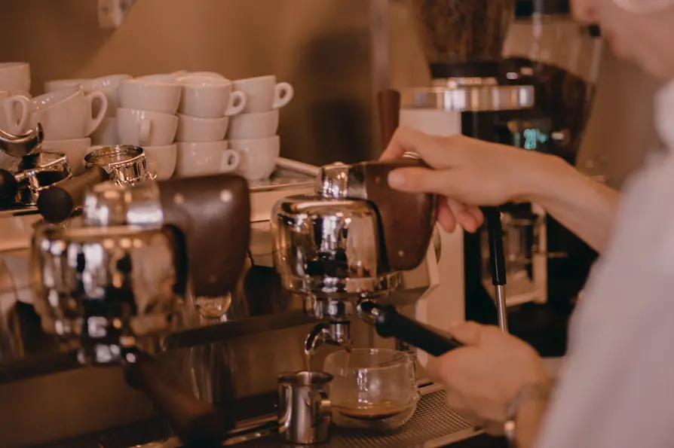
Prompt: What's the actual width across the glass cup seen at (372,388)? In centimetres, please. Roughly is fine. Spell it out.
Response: eight centimetres

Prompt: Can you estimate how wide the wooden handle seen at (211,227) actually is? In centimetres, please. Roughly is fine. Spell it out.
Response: seven centimetres

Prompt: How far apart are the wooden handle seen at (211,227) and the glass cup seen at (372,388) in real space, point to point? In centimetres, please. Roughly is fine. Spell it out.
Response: twenty-nine centimetres

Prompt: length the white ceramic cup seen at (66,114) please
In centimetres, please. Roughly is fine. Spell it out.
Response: eleven centimetres

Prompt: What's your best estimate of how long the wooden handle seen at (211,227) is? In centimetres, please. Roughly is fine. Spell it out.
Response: ten centimetres

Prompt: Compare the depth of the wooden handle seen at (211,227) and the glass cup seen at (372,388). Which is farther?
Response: the glass cup

